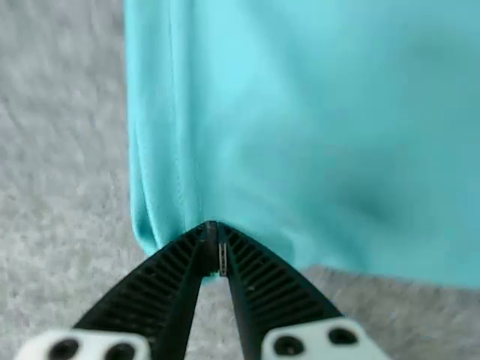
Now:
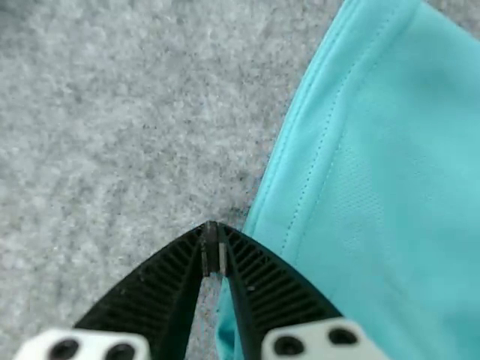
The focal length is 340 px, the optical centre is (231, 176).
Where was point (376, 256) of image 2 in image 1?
[285, 27]
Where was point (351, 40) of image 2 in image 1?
out of view
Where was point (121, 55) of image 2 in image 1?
out of view
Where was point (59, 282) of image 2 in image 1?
out of view
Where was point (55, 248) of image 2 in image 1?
out of view
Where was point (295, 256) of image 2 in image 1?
[192, 50]
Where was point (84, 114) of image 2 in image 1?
out of view
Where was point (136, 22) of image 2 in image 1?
out of view
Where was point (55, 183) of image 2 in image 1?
out of view
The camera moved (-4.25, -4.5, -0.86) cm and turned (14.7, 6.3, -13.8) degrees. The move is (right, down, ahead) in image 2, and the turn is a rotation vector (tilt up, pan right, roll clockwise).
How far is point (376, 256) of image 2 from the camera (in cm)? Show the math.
In image 1: (285, 27)
Lens distortion: small
Corrected for the turn = (285, 27) rotated by (-14.7, -6.3, 13.8) degrees = (266, 134)
Disparity in y = 134 - 256 = -122 px
Pixels from centre = 134 - 176 = -42 px
Depth = (focal length * move down - pixels from centre * move ahead) / disparity = (340 * (-4.5) - (-42) * (-0.86)) / (-122) = (-1530 - 36.12) / (-122) = -1566.12 / (-122) = 12.8 cm
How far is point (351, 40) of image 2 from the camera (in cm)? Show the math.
In image 1: out of view, so can't triangulate
Depth: about 11.8 cm
